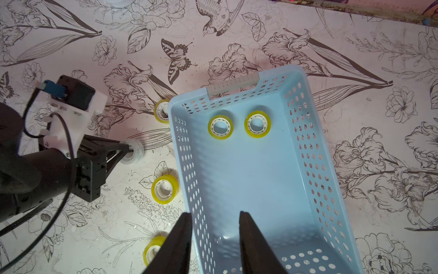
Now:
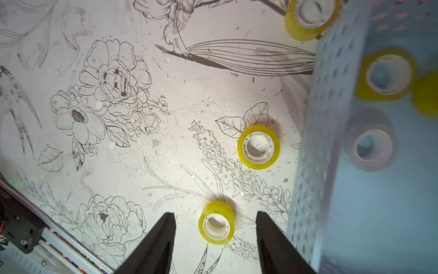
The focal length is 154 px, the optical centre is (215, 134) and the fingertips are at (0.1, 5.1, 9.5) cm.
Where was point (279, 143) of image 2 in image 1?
[177, 181]
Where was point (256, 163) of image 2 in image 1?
[166, 199]
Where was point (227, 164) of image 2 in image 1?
[154, 207]
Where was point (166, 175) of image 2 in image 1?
[116, 234]
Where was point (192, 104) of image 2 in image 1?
[122, 178]
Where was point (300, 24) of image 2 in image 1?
[160, 119]
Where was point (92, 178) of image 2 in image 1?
[61, 262]
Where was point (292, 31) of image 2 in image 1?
[162, 122]
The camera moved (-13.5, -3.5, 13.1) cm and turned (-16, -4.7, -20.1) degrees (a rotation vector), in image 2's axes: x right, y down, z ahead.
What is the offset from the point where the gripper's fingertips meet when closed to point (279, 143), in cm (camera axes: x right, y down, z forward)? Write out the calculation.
Same point in image 1: (177, 181)
Lens distortion: small
Corrected for the turn = (177, 181) rotated by (16, 4.7, 20.1) degrees = (185, 124)
Shift in x = 185 - 279 = -94 px
Pixels from centre = 185 - 215 = -30 px
Depth = (focal length * move right - pixels from centre * move ahead) / shift = (154 * (-13.5) - (-30) * 13.1) / (-94) = (-2079 - (-393)) / (-94) = -1686 / (-94) = 17.9 cm
Right of the camera: about 7.5 cm
Down from the camera: about 0.9 cm
From the fingertips = (right, down, depth) - fingertips = (7.5, 0.9, 17.9) - (0.1, 5.1, 9.5) = (7.4, -4.2, 8.4) cm
Between the fingers? no
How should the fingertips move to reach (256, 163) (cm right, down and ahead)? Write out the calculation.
Same point in image 1: (166, 199)
Lens distortion: small
Corrected for the turn = (166, 199) rotated by (16, 4.7, 20.1) degrees = (171, 136)
Shift in x = 171 - 256 = -85 px
Pixels from centre = 171 - 215 = -44 px
Depth = (focal length * move right - pixels from centre * move ahead) / shift = (154 * (-13.5) - (-44) * 13.1) / (-85) = (-2079 - (-576.4)) / (-85) = -1502.6 / (-85) = 17.7 cm
Right of the camera: about 4.7 cm
Down from the camera: about 3.1 cm
From the fingertips = (right, down, depth) - fingertips = (4.7, 3.1, 17.7) - (0.1, 5.1, 9.5) = (4.6, -2.0, 8.2) cm
Between the fingers? no
